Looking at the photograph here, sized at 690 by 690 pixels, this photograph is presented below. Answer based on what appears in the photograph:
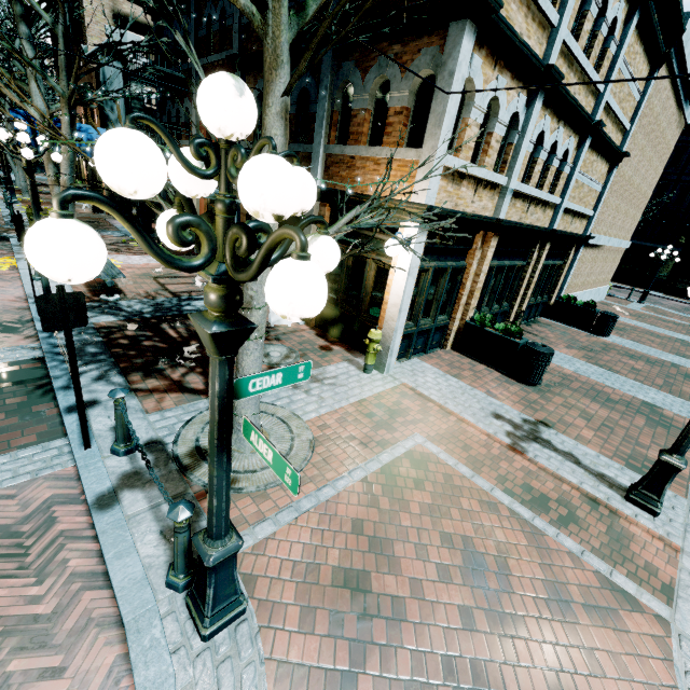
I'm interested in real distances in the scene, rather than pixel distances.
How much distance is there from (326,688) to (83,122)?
29.1 metres

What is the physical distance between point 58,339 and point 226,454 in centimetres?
634

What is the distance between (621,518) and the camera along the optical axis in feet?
15.3

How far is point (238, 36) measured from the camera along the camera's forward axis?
9.09 m

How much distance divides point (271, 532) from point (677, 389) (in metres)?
11.4

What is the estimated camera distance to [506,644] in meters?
3.05

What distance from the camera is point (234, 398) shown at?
2.16 m

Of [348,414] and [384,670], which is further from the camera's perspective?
[348,414]

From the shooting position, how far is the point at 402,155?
620cm

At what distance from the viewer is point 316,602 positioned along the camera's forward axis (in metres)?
3.10

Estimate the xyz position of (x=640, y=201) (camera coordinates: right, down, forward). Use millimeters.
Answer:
(15601, -7588, 18188)

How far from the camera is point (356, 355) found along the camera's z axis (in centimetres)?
802

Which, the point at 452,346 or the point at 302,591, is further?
the point at 452,346

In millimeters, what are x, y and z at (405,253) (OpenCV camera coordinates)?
(1130, -1690, 6398)

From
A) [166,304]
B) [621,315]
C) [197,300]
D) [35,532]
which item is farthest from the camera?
[621,315]

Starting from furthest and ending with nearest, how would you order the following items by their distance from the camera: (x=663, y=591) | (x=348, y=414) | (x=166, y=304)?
(x=166, y=304) → (x=348, y=414) → (x=663, y=591)

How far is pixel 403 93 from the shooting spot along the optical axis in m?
6.03

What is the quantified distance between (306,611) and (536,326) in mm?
12910

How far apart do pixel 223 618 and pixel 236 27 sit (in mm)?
12422

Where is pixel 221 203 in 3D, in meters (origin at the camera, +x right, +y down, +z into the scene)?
(-0.58, -0.66, 1.61)

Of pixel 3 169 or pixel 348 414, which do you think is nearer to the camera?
pixel 348 414

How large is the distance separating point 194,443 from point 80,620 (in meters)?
2.02

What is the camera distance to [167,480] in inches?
157
